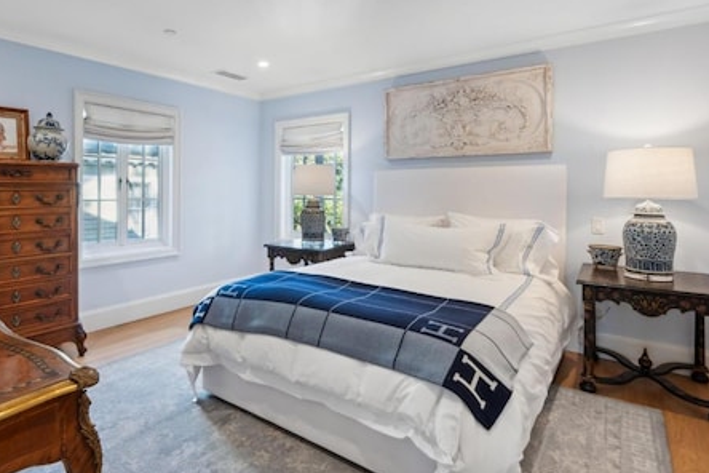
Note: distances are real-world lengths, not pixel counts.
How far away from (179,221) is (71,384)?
11.0 ft

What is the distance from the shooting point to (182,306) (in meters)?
4.37

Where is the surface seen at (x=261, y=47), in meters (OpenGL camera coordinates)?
(-0.78, 1.57, -3.36)

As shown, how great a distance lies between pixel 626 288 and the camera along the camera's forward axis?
270 centimetres

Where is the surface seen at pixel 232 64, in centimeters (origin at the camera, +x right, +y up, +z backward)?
(-116, 162, -381)

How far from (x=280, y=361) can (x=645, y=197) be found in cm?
236

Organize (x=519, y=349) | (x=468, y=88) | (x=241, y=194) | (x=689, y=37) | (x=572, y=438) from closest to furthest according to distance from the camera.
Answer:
(x=519, y=349) → (x=572, y=438) → (x=689, y=37) → (x=468, y=88) → (x=241, y=194)

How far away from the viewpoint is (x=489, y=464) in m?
1.64

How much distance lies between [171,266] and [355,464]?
9.74 feet

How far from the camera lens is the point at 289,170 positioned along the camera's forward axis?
5.04 metres

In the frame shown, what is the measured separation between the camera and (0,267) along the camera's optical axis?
2590 mm

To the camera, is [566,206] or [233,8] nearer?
[233,8]

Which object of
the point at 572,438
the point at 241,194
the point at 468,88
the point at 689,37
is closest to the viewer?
the point at 572,438

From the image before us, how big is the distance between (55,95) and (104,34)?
0.67m

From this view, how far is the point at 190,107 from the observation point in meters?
4.21

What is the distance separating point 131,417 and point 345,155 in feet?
9.94

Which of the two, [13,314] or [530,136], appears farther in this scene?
[530,136]

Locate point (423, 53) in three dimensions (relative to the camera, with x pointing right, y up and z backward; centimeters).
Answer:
(57, 157, -365)

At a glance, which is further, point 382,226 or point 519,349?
point 382,226

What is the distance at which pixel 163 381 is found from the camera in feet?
8.93

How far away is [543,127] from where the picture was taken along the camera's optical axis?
345 cm

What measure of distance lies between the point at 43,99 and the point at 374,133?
290cm

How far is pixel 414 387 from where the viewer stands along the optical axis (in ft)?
5.74
